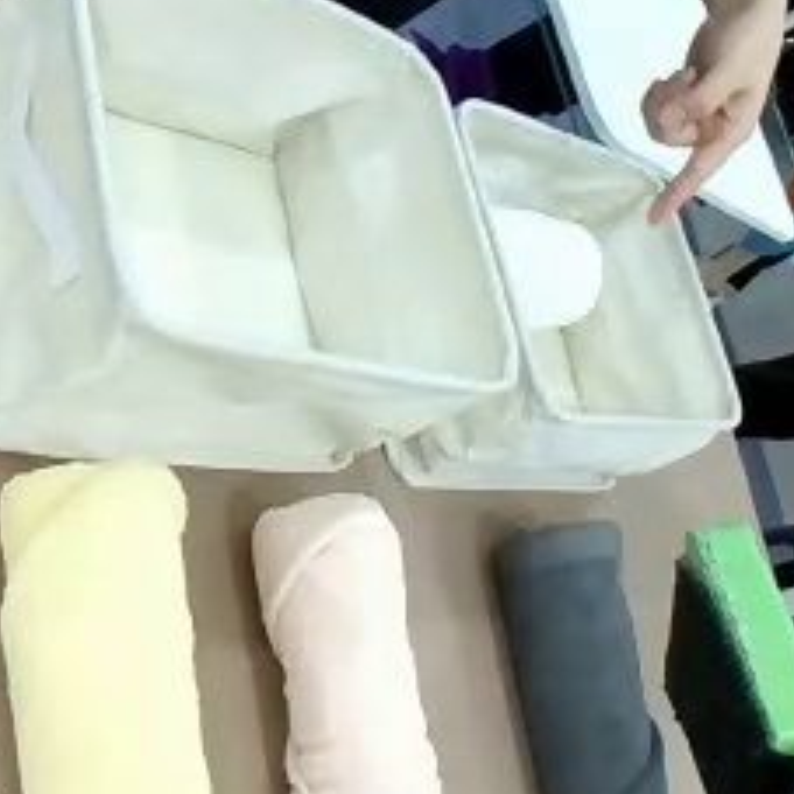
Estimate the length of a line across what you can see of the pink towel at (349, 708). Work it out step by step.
Actual size ≈ 6.1 cm
Opposite edges: (291, 717), (416, 699)
Size in the image = √((416 - 291)² + (717 - 699)²) = 126 px
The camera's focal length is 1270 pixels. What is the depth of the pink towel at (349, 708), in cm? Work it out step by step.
Distance = focal length · actual size / size in the image = 1270 · 6.1 / 126 = 61.5 cm
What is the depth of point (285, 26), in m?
0.68
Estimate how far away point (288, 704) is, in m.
0.60
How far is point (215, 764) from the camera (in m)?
0.57
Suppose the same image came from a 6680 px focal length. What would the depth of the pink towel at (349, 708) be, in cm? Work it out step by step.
Distance = focal length · actual size / size in the image = 6680 · 6.1 / 126 = 323.4 cm
